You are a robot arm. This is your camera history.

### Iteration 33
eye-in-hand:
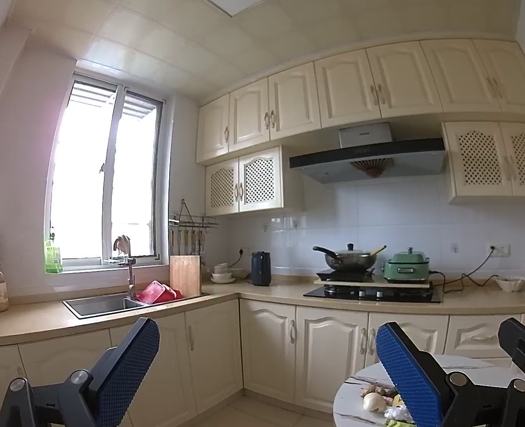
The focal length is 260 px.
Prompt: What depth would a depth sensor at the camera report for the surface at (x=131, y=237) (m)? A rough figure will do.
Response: 1.8 meters.


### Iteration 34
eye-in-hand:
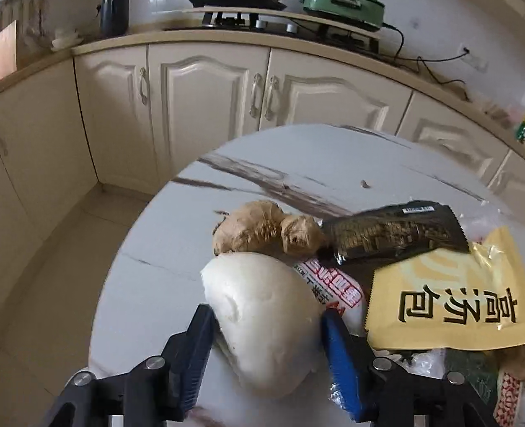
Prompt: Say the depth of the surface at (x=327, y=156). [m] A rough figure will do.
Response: 0.3 meters.

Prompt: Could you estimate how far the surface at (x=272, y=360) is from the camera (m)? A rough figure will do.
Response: 0.1 meters.

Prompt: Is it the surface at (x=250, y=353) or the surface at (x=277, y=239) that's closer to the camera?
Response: The surface at (x=250, y=353).

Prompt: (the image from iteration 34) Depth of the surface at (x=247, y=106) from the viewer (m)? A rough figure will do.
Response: 0.8 meters.

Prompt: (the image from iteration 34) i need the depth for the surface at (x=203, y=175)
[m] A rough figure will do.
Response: 0.2 meters.

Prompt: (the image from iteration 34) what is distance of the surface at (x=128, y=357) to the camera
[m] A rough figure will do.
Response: 0.1 meters.

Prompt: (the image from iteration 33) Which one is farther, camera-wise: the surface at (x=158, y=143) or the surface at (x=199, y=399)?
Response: The surface at (x=158, y=143).

